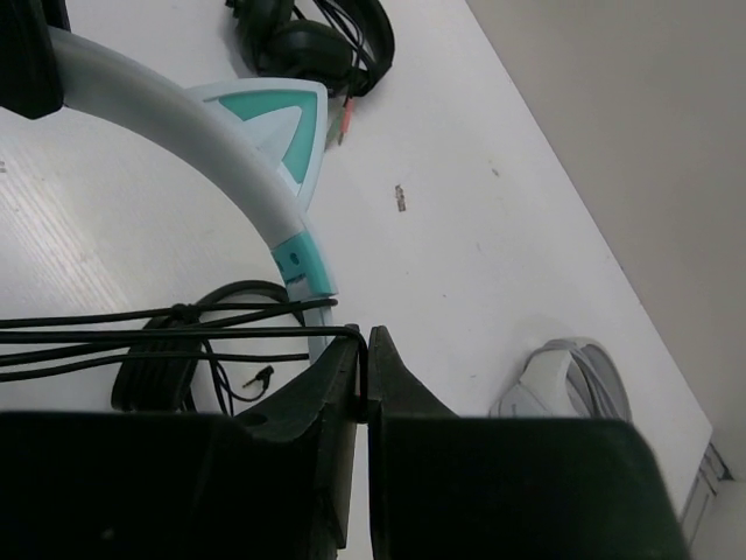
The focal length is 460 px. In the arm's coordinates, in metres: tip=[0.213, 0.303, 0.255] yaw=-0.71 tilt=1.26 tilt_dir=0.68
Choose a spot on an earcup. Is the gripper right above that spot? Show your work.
Earcup: at (304, 49)
Where the gripper would land: (220, 392)
Gap right in the picture ≈ 0.022 m
Gap up in the picture ≈ 0.287 m
Picture right, in the arm's axes = (cos(yaw), sin(yaw)) = (cos(-0.71), sin(-0.71)) = (0.758, -0.652)
Picture up, in the arm's axes = (-sin(yaw), cos(yaw)) = (0.652, 0.758)
Move = gap right * picture right + gap up * picture up = 0.022 * (0.758, -0.652) + 0.287 * (0.652, 0.758) = (0.204, 0.203) m
New position = tip + move = (0.213, 0.303) + (0.204, 0.203) = (0.417, 0.506) m
Distance to move = sqrt(0.204^2 + 0.203^2) = 0.288 m
Lined up (within 0.02 m)? 0.288 >= 0.02, so no
